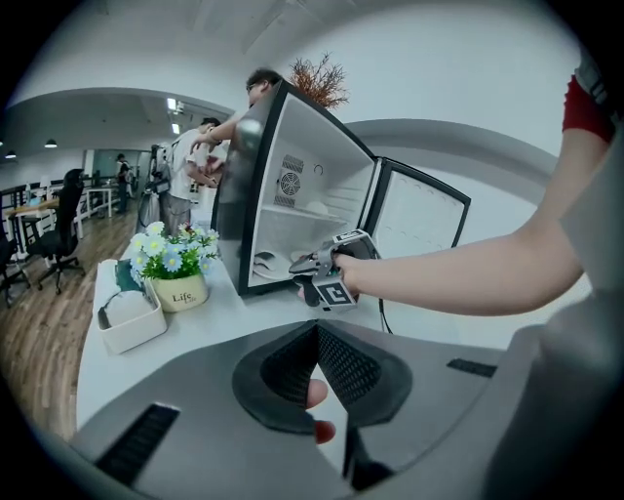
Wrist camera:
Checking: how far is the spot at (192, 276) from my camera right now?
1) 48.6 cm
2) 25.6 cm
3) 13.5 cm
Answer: 2) 25.6 cm
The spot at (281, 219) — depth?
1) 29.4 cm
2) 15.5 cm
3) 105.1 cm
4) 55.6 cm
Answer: 4) 55.6 cm
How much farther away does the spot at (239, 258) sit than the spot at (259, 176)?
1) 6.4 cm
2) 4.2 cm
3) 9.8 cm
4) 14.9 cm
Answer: 2) 4.2 cm
